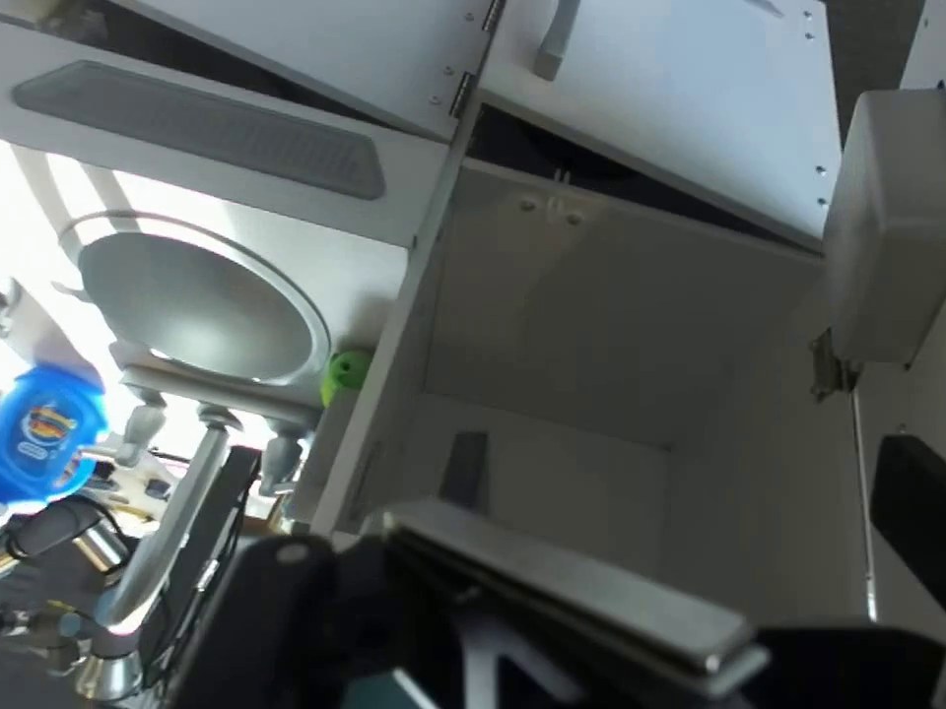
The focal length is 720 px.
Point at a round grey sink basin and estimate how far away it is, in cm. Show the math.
Location: (205, 306)
Opposite edges: (84, 285), (317, 330)
Size in pixels = √((317 − 84)² + (330 − 285)²) = 237 px
True size ≈ 14.8 cm
Depth = focal length × true size / size in pixels = 720 × 14.8 / 237 = 45.0 cm
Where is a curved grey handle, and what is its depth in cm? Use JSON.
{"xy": [551, 52], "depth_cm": 41.7}
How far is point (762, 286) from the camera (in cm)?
47.6
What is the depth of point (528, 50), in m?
0.438
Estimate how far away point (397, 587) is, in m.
0.106
